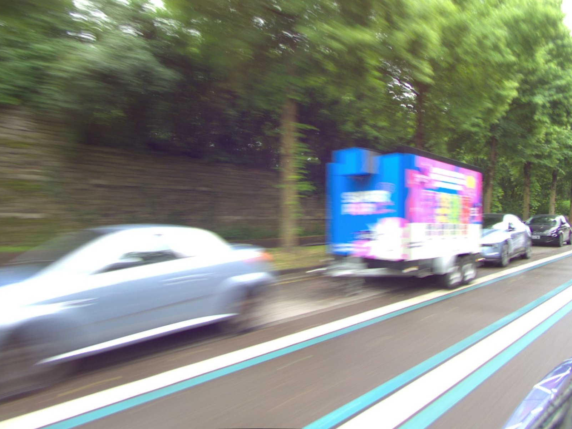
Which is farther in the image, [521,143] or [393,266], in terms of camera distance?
[521,143]

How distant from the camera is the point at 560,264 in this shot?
11.0 metres

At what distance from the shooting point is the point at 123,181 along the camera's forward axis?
1192cm

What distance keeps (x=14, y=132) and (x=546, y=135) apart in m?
28.5

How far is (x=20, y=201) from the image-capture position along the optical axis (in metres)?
9.79

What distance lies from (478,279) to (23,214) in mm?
12167

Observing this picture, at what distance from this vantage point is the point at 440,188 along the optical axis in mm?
7425

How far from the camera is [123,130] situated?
478 inches

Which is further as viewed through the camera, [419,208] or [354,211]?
[354,211]

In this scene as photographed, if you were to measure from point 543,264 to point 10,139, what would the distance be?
16055 mm

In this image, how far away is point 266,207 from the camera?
1624 centimetres

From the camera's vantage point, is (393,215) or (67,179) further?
(67,179)

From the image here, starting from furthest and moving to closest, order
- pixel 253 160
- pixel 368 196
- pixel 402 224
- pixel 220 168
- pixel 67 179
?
pixel 253 160 > pixel 220 168 > pixel 67 179 > pixel 368 196 > pixel 402 224

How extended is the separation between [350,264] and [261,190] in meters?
9.99

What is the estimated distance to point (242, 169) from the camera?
1549 cm

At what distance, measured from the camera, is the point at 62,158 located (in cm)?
1064

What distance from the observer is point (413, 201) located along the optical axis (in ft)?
22.0

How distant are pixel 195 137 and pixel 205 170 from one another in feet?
5.62

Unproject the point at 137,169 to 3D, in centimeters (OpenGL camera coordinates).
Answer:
(-527, 155, -1228)

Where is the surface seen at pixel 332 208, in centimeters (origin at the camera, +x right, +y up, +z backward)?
(99, 12, -777)

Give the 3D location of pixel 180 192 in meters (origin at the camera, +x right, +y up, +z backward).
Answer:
(-4.05, 0.80, -13.33)

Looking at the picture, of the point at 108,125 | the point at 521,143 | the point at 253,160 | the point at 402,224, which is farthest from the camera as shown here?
the point at 521,143

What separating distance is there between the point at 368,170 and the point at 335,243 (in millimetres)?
1760
